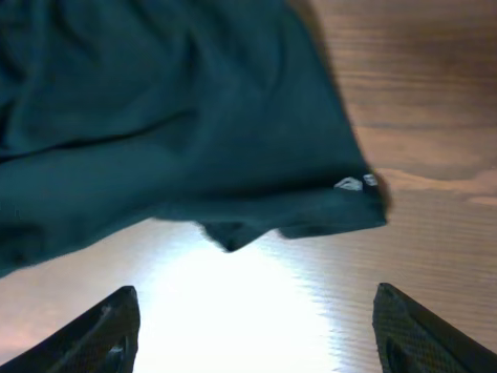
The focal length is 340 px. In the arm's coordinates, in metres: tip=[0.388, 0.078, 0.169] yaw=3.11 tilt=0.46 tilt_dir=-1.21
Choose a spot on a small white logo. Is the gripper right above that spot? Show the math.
Small white logo: pixel (351, 184)
Going straight down, the gripper lands at: (296, 230)
Error right in the picture ≈ 0.042 m
Error up in the picture ≈ 0.036 m
Picture right, in the arm's axes = (cos(yaw), sin(yaw)) = (cos(3.11), sin(3.11)) = (-1.000, 0.032)
Picture up, in the arm's axes = (-sin(yaw), cos(yaw)) = (-0.032, -1.000)
Move = error right × picture right + error up × picture up = 0.042 × (-1.000, 0.032) + 0.036 × (-0.032, -1.000) = (-0.043, -0.035) m
Target = tip + move = (0.388, 0.078) + (-0.043, -0.035) = (0.345, 0.043) m
Length of the move = √((-0.043)² + (-0.035)²) = 0.055 m
Lined up (within 0.02 m)? 0.055 ≥ 0.02, so no
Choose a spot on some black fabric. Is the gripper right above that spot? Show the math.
Black fabric: pixel (121, 111)
Going straight down, the gripper lands at: (296, 230)
Error right in the picture ≈ -0.147 m
Error up in the picture ≈ 0.096 m
Picture right, in the arm's axes = (cos(yaw), sin(yaw)) = (cos(3.11), sin(3.11)) = (-1.000, 0.032)
Picture up, in the arm's axes = (-sin(yaw), cos(yaw)) = (-0.032, -1.000)
Move = error right × picture right + error up × picture up = -0.147 × (-1.000, 0.032) + 0.096 × (-0.032, -1.000) = (0.144, -0.101) m
Target = tip + move = (0.388, 0.078) + (0.144, -0.101) = (0.532, -0.023) m
Length of the move = √(0.144² + (-0.101)²) = 0.176 m
Lined up (within 0.02 m)? 0.176 ≥ 0.02, so no
